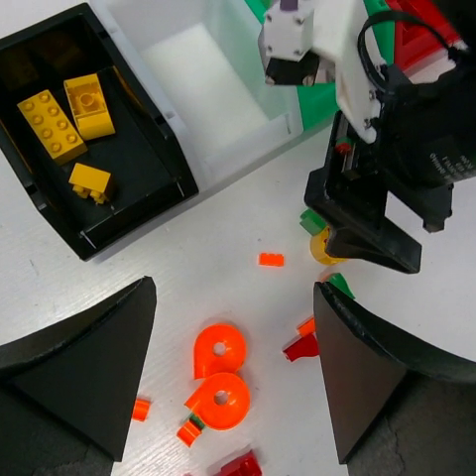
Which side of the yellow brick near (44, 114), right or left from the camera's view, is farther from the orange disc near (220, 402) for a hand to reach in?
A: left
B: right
A
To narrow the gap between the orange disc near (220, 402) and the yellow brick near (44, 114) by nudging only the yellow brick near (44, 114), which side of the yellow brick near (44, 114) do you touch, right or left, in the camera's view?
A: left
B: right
A
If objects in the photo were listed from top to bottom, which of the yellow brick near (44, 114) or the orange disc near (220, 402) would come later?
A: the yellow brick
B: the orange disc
B
